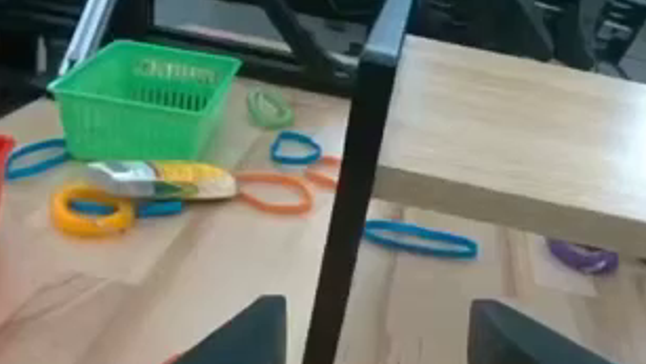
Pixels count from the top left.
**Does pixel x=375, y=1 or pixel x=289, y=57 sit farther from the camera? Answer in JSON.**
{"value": "pixel x=375, y=1"}

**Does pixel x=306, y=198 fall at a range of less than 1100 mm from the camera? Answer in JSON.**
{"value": true}

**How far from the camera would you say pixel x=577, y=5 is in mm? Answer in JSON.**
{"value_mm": 521}

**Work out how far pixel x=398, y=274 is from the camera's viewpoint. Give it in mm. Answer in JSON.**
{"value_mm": 433}

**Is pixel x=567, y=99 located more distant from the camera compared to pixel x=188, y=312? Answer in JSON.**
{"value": false}

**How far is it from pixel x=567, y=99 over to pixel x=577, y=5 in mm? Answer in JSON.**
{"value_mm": 251}

